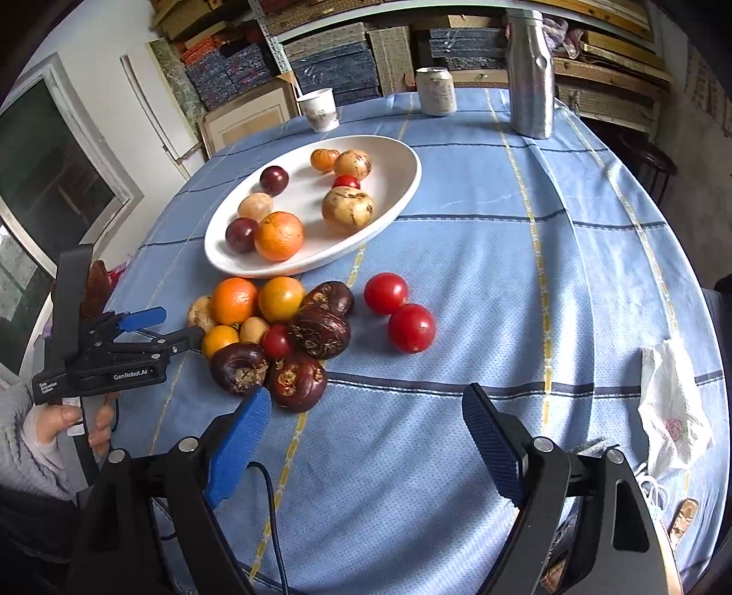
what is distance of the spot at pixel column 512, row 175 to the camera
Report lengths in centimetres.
26.6 cm.
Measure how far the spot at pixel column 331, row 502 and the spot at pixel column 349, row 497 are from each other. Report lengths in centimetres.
1.2 cm.
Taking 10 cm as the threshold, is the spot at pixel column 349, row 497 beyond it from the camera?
Yes.
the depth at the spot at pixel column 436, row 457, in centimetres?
14.8 cm.
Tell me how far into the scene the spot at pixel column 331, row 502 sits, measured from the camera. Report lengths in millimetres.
146 mm.
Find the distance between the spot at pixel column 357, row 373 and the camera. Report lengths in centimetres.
19.2 cm.
